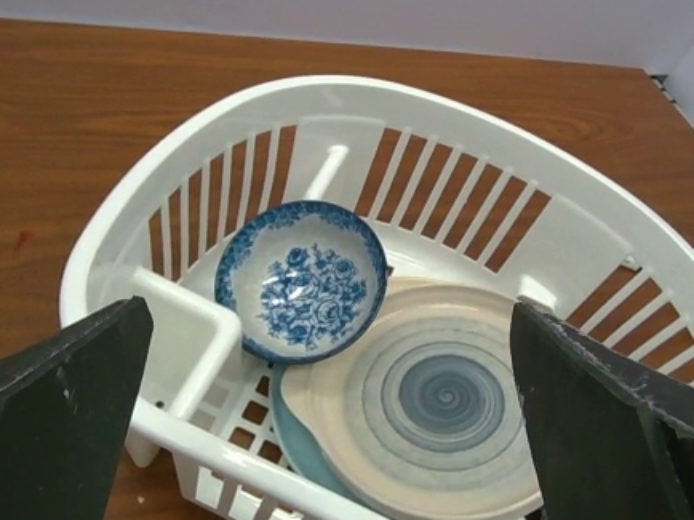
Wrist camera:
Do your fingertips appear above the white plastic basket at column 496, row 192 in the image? no
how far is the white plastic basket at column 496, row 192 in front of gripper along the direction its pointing 27.4 centimeters
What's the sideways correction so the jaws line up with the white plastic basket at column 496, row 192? 12.1 centimeters right
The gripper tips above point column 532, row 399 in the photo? yes
